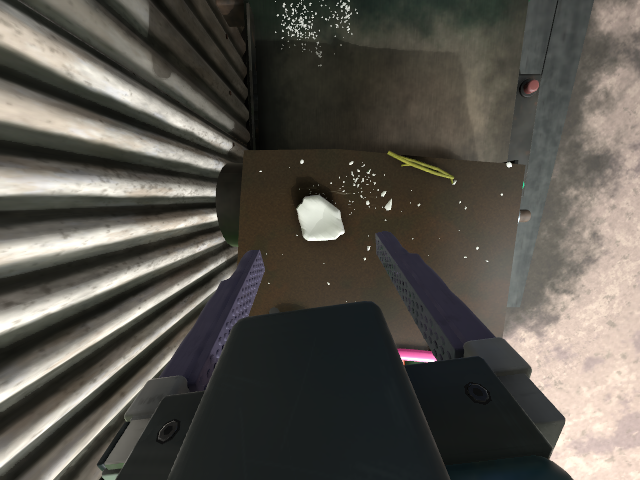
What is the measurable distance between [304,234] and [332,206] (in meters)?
0.046

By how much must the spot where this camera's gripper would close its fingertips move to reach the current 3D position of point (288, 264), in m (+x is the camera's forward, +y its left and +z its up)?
(0.130, 0.039, -0.023)

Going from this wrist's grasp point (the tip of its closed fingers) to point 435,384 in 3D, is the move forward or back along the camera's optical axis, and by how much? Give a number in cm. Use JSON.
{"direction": "back", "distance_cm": 11.6}

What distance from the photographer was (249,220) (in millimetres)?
290

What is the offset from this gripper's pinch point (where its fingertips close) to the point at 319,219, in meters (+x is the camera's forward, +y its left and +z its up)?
(0.107, 0.000, 0.032)

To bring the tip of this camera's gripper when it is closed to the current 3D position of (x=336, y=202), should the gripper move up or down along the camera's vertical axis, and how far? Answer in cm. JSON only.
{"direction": "up", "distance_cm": 5.3}

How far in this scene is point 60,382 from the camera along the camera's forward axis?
320 millimetres

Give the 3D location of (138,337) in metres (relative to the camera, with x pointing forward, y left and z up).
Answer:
(0.441, 0.339, -0.182)

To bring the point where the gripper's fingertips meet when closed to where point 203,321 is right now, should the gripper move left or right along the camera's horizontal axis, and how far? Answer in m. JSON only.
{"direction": "left", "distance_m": 0.049}

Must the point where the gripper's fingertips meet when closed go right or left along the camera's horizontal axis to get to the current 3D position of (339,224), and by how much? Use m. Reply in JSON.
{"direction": "right", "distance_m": 0.023}

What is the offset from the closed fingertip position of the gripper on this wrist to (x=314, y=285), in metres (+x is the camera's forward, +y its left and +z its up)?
(0.134, 0.006, -0.050)

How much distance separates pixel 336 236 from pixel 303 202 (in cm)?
5.5

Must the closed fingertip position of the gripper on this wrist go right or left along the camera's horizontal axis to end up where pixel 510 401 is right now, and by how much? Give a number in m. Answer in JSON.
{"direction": "right", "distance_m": 0.039}

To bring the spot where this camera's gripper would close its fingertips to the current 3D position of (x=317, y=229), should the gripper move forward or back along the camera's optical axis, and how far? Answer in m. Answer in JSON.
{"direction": "forward", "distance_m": 0.108}

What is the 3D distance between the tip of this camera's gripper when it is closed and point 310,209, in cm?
11.5

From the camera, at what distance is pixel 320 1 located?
0.312 meters

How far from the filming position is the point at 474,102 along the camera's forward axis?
12.95 inches

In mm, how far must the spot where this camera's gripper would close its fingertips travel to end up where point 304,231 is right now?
112

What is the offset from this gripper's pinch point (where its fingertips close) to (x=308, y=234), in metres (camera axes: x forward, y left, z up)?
(0.108, 0.013, 0.015)

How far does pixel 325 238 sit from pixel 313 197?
0.162ft
